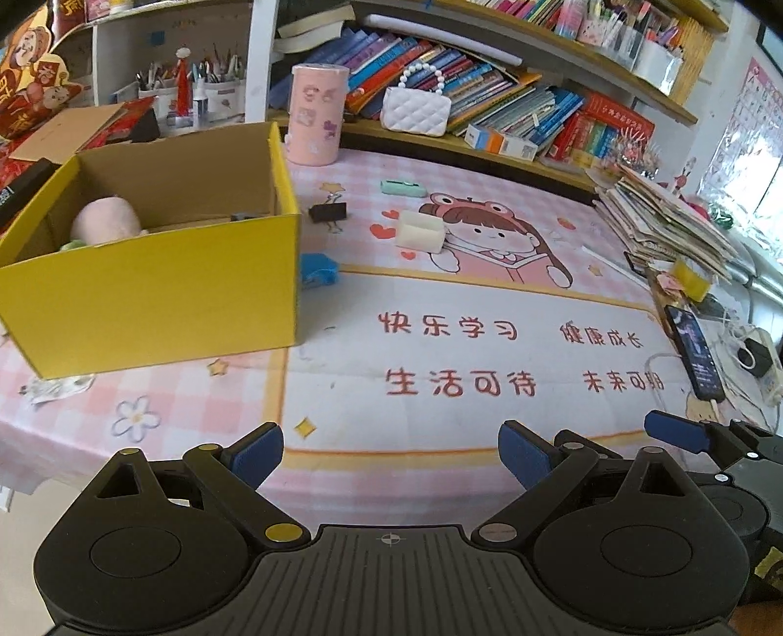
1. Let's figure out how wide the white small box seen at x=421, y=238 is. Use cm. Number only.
5.7
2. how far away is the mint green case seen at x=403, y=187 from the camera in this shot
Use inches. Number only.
20.0
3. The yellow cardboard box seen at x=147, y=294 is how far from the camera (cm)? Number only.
19.9
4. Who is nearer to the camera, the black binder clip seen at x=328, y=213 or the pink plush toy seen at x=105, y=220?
pink plush toy
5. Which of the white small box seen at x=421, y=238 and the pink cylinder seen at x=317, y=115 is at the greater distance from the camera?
pink cylinder
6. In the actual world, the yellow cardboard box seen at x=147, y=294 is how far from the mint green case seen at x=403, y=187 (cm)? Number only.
40.4
